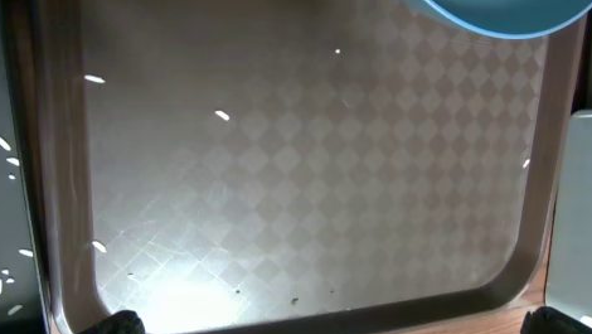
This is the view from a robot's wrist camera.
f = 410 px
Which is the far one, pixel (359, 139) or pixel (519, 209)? pixel (519, 209)
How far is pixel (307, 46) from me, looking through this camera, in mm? 211 mm
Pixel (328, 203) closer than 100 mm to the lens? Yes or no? no
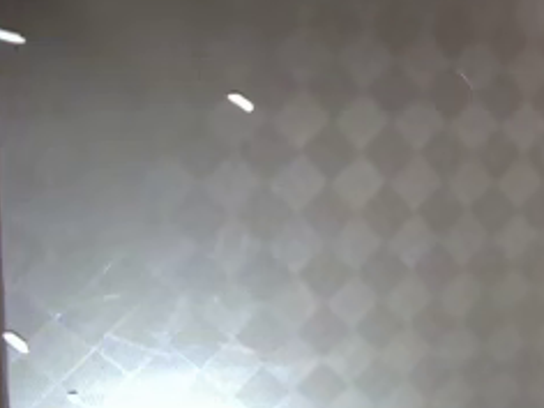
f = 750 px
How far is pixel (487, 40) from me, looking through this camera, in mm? 216 mm
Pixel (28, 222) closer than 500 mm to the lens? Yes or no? yes
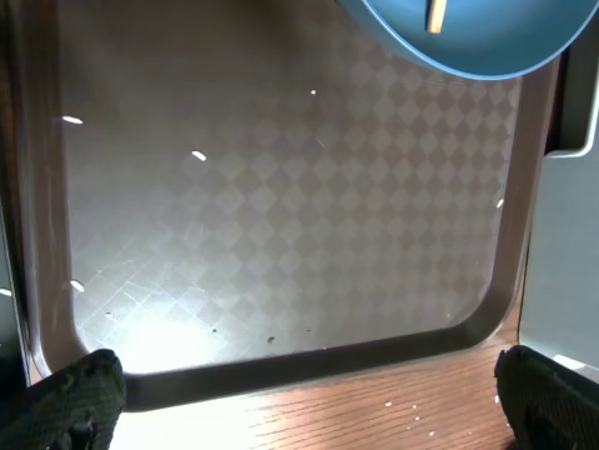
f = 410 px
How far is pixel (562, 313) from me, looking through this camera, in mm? 294 mm
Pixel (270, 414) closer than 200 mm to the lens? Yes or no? no
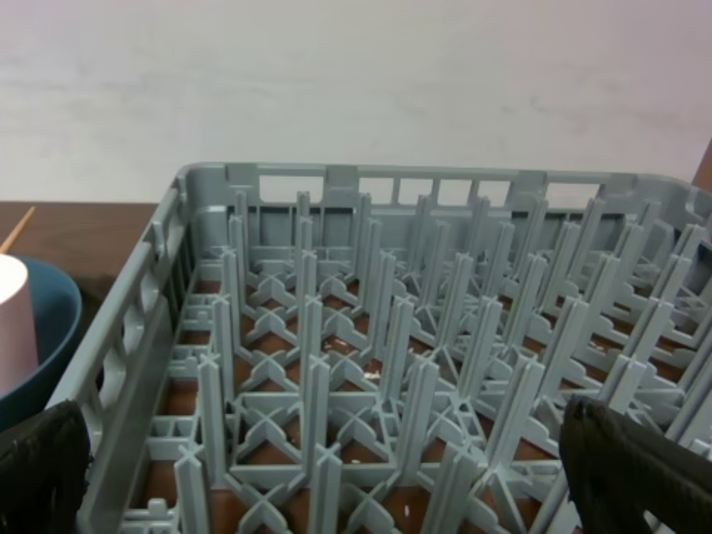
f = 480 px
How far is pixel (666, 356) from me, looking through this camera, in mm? 396 mm
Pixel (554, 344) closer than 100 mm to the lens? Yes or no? no
